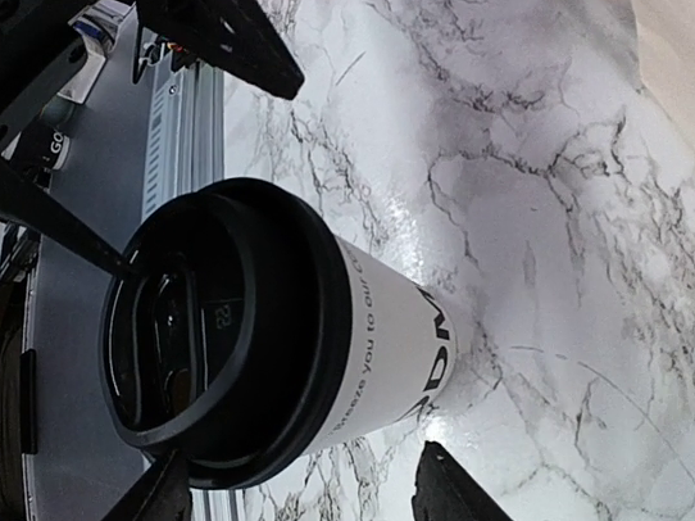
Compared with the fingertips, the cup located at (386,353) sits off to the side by 2.3 cm right.
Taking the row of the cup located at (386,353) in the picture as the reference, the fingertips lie below it.
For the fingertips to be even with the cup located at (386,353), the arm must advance 3.0 cm.
